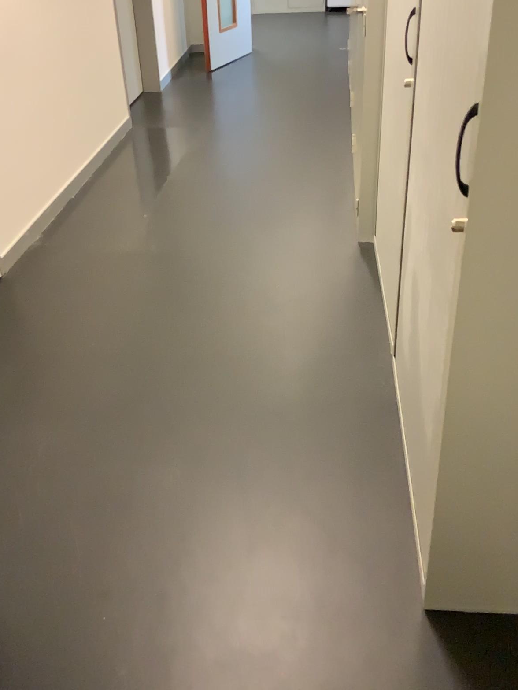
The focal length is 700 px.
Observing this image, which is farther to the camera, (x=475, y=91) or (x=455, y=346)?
(x=455, y=346)

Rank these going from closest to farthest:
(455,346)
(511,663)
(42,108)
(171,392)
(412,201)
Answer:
(455,346)
(511,663)
(412,201)
(171,392)
(42,108)

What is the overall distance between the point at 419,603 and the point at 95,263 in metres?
2.18

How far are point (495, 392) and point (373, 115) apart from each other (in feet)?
6.26

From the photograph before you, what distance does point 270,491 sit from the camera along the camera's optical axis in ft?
6.59

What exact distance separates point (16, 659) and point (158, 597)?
338mm

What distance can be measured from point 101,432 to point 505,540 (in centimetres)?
125

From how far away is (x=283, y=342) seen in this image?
8.63ft

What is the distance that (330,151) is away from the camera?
4516 millimetres

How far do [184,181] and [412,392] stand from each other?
100.0 inches

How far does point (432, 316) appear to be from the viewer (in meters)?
1.54

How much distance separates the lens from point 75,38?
397 cm

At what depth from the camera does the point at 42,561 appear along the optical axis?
1821mm

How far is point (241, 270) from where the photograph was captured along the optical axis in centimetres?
314

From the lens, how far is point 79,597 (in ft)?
5.66

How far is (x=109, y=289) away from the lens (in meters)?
3.03

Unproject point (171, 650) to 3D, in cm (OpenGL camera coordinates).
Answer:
(-20, -68, -160)

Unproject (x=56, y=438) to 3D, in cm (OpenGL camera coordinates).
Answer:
(-64, -30, -222)

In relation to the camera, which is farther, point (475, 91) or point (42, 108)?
point (42, 108)

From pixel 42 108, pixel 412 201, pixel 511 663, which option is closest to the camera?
pixel 511 663

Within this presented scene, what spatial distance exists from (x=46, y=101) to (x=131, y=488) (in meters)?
2.39

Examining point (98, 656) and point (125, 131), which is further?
point (125, 131)

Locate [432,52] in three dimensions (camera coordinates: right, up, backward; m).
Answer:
(0.41, 0.69, -1.62)
